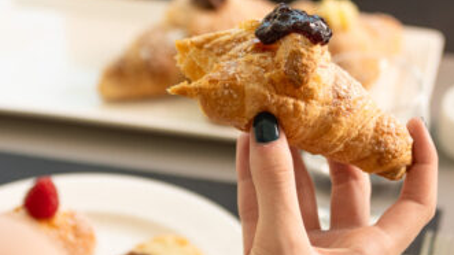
**Question:** Is the surface at (103,236) nearer the camera than the croissant flaky crust near (291,98), or is it the reverse? Return JSON.
**Answer:** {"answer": "croissant flaky crust near (291,98)"}

**Question:** the camera and the surface at (376,252) more than 60 centimetres apart? Return JSON.
**Answer:** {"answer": true}

**Question:** Need depth of the surface at (275,85) from the camera. Measure in centimetres. Return JSON.
**Answer:** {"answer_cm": 88.8}

**Question:** How far into the scene is the surface at (236,99), counting from the camera? Measure in centimetres. Return JSON.
**Answer:** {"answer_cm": 89.3}

